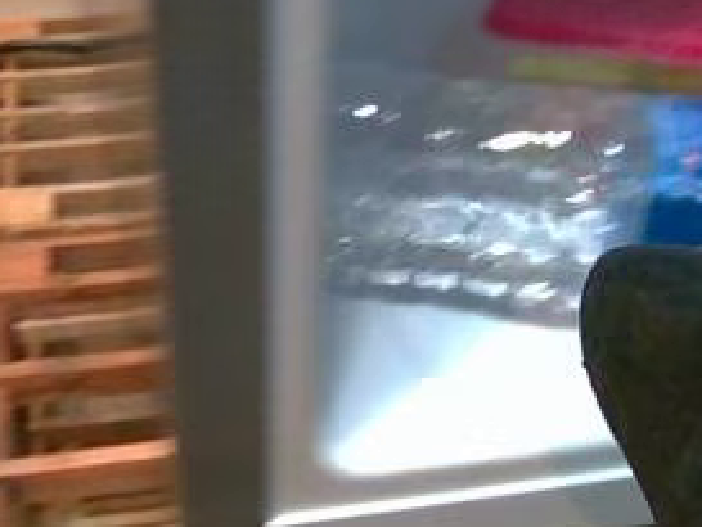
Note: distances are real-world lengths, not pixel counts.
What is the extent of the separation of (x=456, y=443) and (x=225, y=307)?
84mm

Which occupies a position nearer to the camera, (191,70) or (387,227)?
(191,70)

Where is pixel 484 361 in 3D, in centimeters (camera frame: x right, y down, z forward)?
(3.6, 2.7, 30.2)

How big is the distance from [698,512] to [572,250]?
0.236 metres

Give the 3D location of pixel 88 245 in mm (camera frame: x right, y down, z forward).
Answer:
(-103, -7, 401)

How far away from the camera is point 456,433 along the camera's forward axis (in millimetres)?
281

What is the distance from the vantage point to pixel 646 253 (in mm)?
102

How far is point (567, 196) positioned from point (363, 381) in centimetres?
8.6

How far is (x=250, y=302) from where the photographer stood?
225 millimetres

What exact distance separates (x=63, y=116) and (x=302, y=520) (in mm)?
297

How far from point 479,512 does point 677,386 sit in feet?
0.635

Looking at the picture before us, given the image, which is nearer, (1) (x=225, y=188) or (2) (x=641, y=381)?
(2) (x=641, y=381)

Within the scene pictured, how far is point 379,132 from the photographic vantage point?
0.310 meters

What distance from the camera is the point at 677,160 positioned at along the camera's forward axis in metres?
0.298

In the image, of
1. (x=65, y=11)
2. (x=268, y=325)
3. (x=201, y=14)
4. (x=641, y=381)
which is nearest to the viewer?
(x=641, y=381)

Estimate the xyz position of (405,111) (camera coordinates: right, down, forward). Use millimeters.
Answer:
(15, -45, 313)

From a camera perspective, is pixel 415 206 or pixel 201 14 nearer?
pixel 201 14

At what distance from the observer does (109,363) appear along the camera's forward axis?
1.132 feet

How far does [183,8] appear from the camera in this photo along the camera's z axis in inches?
7.18

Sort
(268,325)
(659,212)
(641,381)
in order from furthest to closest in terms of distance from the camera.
(659,212), (268,325), (641,381)

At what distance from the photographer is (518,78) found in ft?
1.095

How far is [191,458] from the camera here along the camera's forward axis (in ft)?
0.812

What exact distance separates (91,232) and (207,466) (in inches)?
7.20
